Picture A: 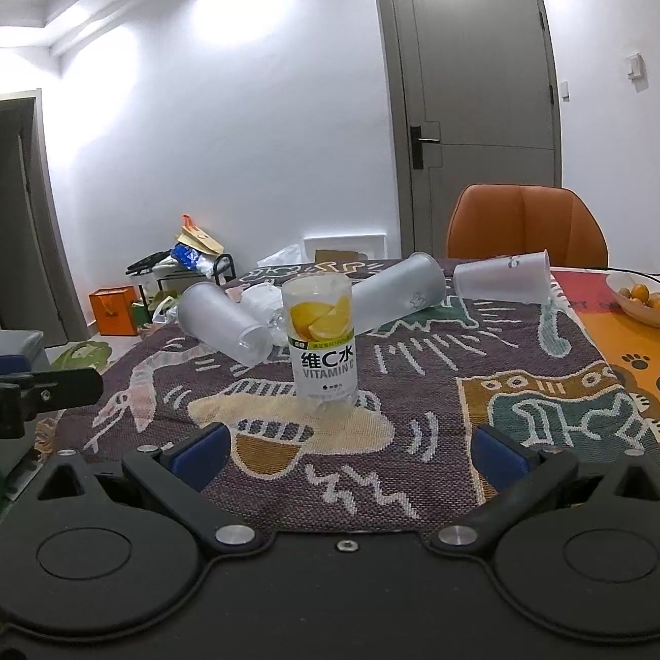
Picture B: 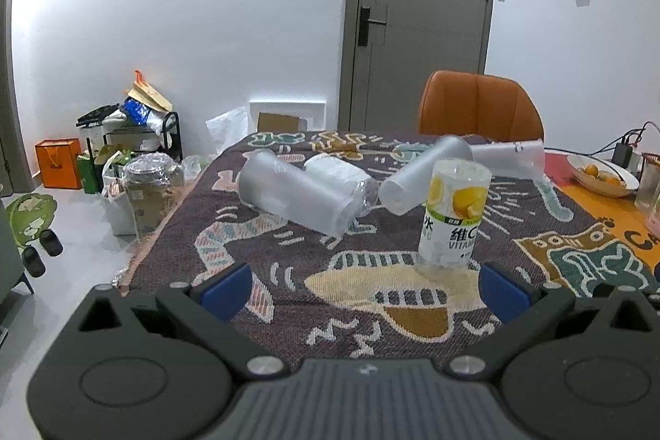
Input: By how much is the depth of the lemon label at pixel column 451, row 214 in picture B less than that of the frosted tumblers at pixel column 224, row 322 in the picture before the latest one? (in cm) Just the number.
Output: 13.8
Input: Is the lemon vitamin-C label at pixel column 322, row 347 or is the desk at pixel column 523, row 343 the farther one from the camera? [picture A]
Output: desk
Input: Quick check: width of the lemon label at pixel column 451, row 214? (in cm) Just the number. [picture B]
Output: 5.7
